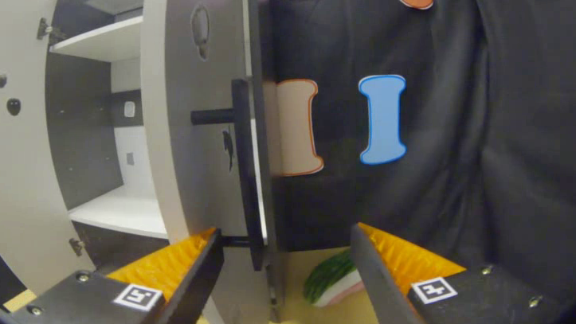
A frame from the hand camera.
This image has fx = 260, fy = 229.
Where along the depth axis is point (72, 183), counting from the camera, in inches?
approximately 18.0 in

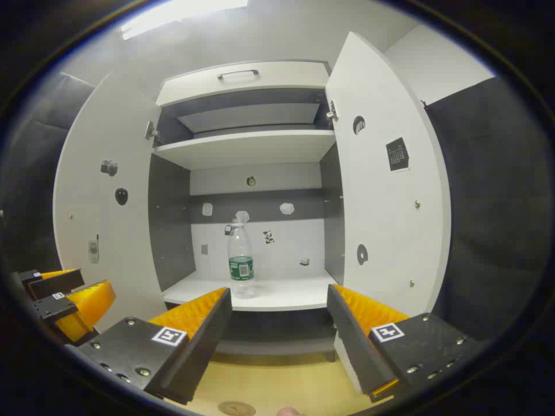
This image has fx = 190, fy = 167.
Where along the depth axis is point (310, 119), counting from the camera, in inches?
approximately 24.5 in

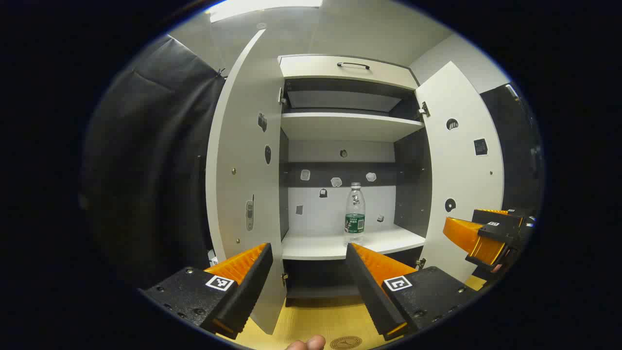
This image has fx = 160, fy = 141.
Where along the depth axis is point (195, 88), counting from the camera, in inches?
approximately 18.9 in

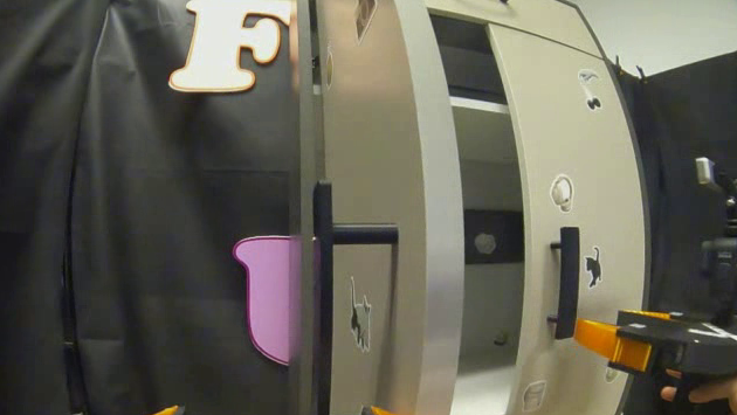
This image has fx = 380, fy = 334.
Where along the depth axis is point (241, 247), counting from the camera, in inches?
approximately 26.0 in

